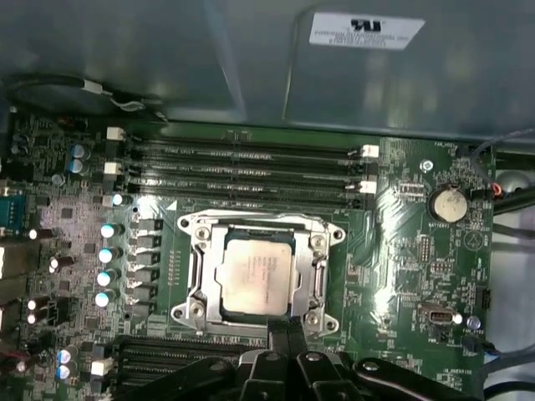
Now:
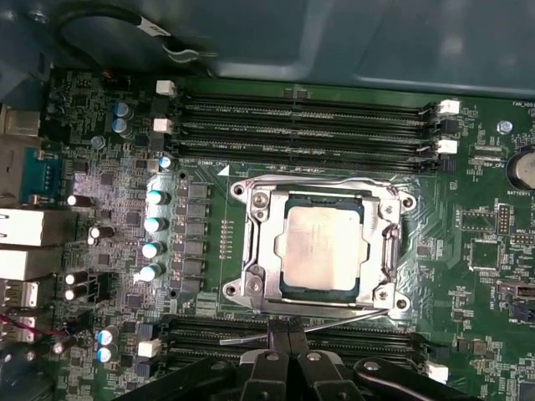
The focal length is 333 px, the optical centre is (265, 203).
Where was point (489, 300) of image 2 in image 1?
[411, 322]
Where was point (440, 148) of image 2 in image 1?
[361, 188]
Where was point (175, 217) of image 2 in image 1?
[128, 248]
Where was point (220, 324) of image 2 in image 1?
[167, 344]
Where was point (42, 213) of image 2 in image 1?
[3, 248]
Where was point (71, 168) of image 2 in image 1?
[34, 202]
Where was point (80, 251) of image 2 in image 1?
[43, 278]
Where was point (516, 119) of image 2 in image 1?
[437, 159]
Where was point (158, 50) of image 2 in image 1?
[107, 101]
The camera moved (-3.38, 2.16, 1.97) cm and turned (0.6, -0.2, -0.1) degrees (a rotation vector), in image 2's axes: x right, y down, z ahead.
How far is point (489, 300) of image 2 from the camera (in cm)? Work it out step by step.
Match in image 1: (411, 322)
Lens distortion: small
Corrected for the turn = (411, 322) rotated by (-0.6, 0.2, 0.1) degrees = (413, 326)
Shift in x = 413 - 489 = -76 px
Pixels from centre = 413 - 265 = 148 px
Depth = (focal length · move right - pixels from centre · move ahead) / shift = (333 · (-3.38) - 148 · 1.97) / (-76) = (-1125.54 - 291.56) / (-76) = -1417.1 / (-76) = 18.6 cm
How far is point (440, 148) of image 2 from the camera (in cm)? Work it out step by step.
Match in image 1: (361, 188)
Lens distortion: small
Corrected for the turn = (361, 188) rotated by (-0.6, 0.2, 0.1) degrees = (362, 192)
Shift in x = 362 - 440 = -78 px
Pixels from centre = 362 - 265 = 97 px
Depth = (focal length · move right - pixels from centre · move ahead) / shift = (333 · (-3.38) - 97 · 1.97) / (-78) = (-1125.54 - 191.09) / (-78) = -1316.63 / (-78) = 16.9 cm
